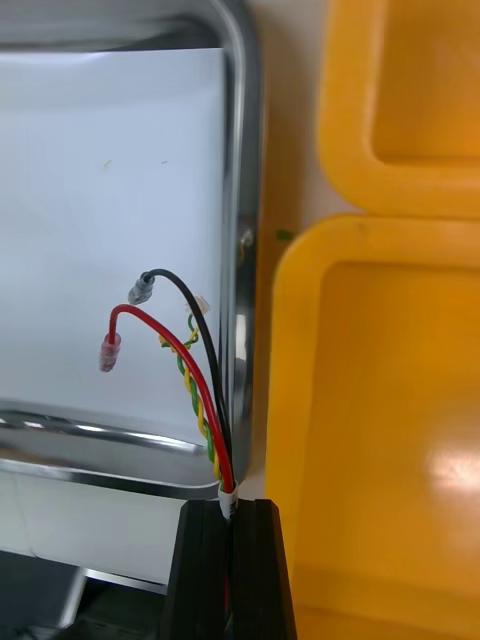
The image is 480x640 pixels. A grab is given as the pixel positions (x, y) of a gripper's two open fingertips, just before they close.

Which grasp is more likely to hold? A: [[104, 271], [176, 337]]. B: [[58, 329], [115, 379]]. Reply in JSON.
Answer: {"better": "A", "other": "misses"}

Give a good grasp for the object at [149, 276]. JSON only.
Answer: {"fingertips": [[112, 282], [166, 330]]}

